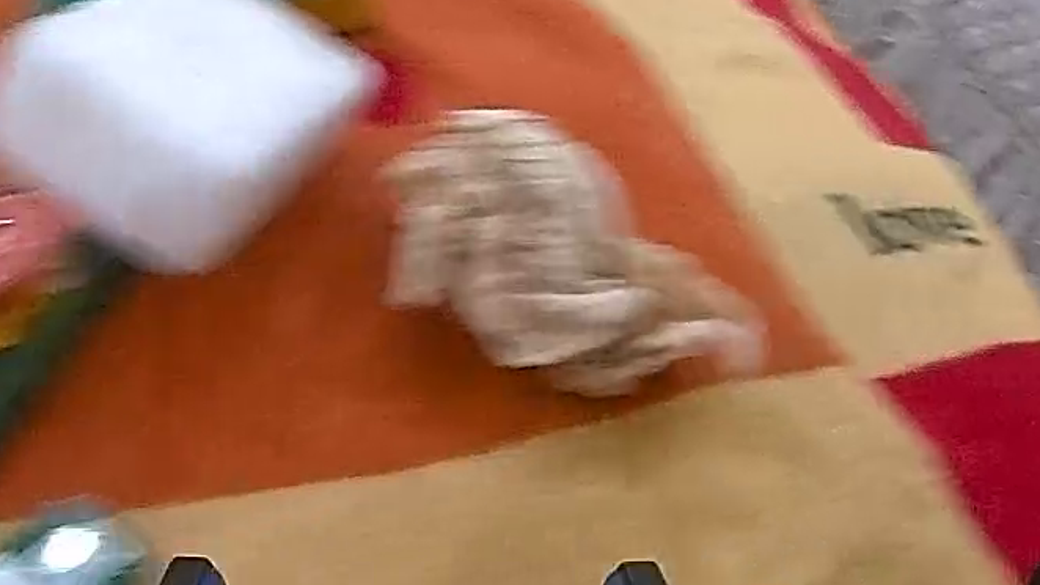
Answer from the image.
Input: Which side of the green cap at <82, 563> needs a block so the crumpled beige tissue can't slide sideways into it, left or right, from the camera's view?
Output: Right.
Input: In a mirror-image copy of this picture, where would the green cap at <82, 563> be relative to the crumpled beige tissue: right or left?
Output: Right.
